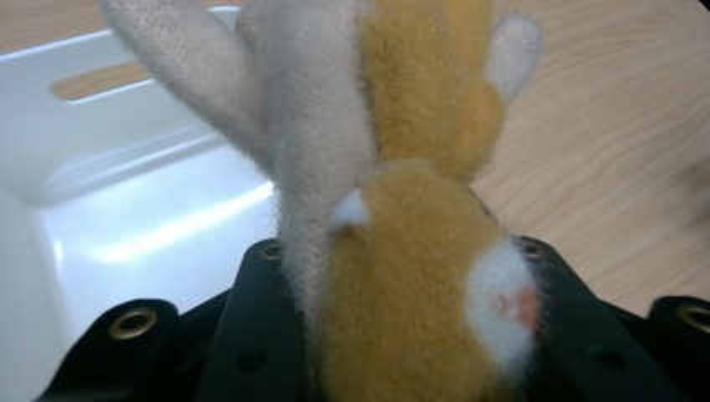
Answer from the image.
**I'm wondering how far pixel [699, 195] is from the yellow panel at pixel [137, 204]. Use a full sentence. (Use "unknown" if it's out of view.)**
unknown

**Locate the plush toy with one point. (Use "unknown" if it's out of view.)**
[402, 283]

